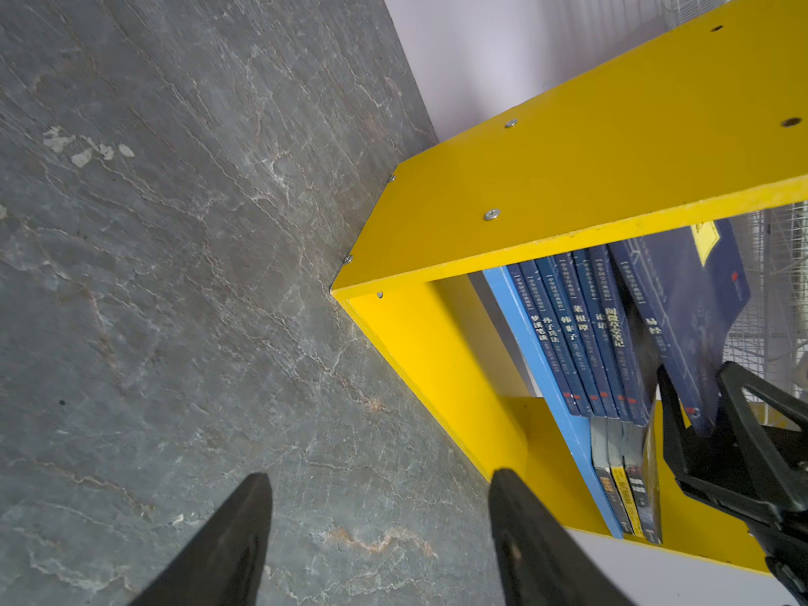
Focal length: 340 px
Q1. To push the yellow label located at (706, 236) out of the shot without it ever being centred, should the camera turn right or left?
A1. left

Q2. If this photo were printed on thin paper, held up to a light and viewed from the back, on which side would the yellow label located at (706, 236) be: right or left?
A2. left

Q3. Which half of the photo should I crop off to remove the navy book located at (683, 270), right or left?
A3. right

